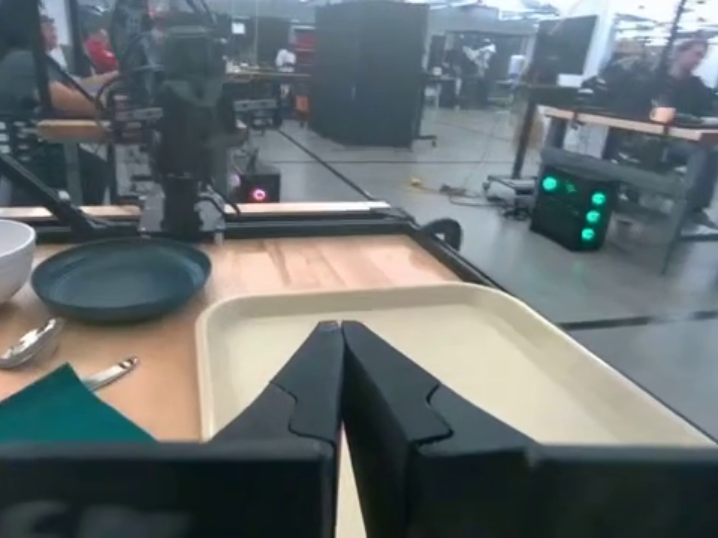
Q: Distance, please: fingertips to the spoon at (33, 348). Use a full sentence.
A: Measured from the fingertips, the spoon at (33, 348) is 0.40 m away.
Q: Please tell me how far I should go up or down in the gripper frame to center on the tray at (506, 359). Use a full sentence.
A: Aligning the fingers with the tray, as seen in the wrist camera, takes a vertical move of 0.19 m down.
Q: Lateral shift needed to align the end effector with the tray? Use a full sentence.
A: Taken left-right from the claw, the tray is located 0.19 m right.
